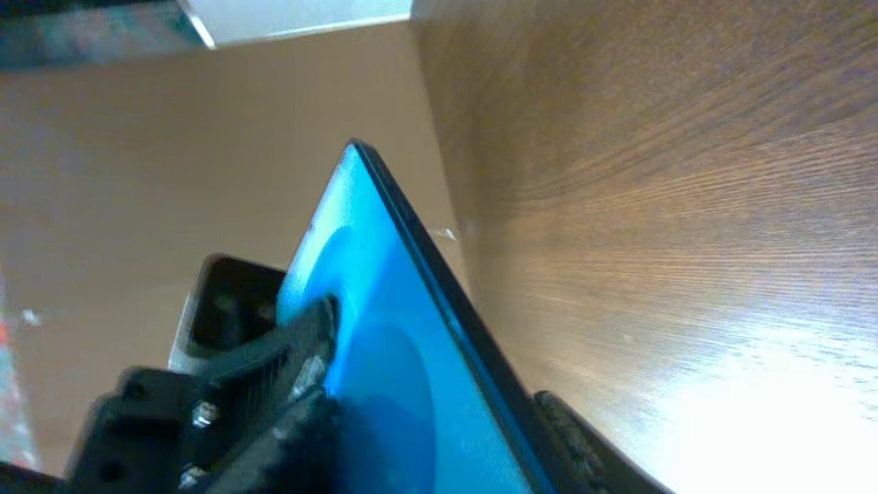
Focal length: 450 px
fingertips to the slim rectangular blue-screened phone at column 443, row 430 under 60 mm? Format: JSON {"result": true}
